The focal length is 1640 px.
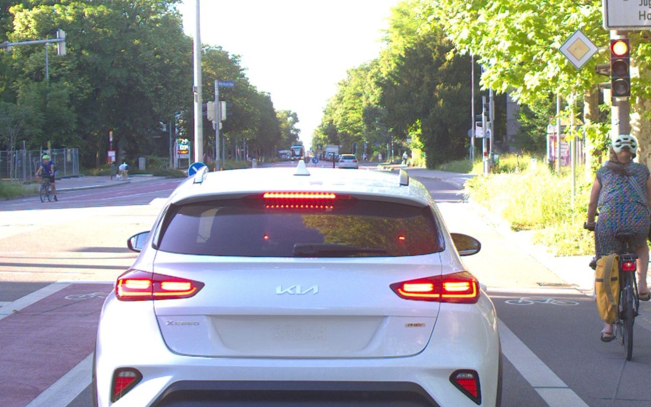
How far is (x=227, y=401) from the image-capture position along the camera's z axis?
671 cm

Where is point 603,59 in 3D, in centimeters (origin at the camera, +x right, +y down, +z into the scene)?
(389, -201, 2283)

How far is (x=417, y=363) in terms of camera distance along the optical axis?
676 cm

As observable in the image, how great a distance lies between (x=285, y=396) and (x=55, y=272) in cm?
1534

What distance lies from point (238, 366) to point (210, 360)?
13 cm

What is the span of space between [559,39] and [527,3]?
0.86 m

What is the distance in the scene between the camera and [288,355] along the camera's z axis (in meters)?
6.83

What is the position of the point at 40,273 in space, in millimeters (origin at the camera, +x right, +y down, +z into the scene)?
(-3685, 899, 21299)

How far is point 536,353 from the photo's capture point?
43.1 feet

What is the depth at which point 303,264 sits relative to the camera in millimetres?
6813

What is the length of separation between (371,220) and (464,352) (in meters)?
0.74

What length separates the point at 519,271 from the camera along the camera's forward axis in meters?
22.2

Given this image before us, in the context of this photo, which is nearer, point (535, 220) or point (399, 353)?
point (399, 353)

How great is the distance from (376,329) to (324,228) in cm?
49

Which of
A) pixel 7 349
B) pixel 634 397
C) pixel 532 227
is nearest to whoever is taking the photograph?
pixel 634 397

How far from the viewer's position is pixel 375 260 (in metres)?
6.84

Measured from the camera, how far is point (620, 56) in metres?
26.9

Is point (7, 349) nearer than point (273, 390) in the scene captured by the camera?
No

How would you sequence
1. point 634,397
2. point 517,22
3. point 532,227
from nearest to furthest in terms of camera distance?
point 634,397, point 517,22, point 532,227

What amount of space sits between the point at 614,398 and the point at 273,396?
184 inches

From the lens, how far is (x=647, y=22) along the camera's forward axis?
74.2ft

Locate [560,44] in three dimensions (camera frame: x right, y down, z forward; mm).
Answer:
(3528, -2373, 24454)

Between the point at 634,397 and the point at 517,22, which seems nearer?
the point at 634,397
